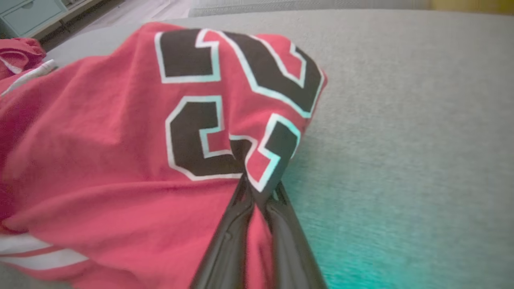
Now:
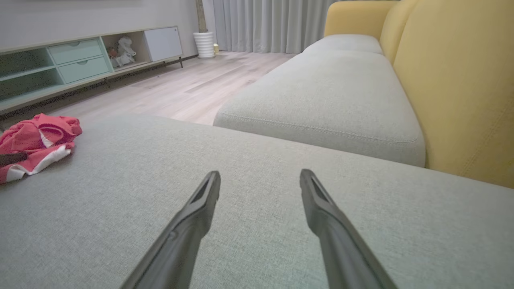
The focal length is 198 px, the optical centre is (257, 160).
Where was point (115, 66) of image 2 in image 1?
[66, 4]
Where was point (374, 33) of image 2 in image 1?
out of view
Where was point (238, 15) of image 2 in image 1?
out of view
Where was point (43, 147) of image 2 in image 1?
[13, 75]
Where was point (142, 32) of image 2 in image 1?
out of view
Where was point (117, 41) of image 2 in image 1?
out of view
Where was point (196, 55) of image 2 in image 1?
out of view
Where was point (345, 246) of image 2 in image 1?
on the gripper
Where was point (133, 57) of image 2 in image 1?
out of view
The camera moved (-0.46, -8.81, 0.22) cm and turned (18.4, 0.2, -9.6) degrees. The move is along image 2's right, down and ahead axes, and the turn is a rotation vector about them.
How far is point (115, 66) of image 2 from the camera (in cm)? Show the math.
In image 1: (66, 4)
Lens distortion: too large to triangulate
Estimated depth ≈ 212.7 cm
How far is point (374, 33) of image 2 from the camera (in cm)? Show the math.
In image 1: out of view, so can't triangulate
Estimated depth ≈ 211.0 cm
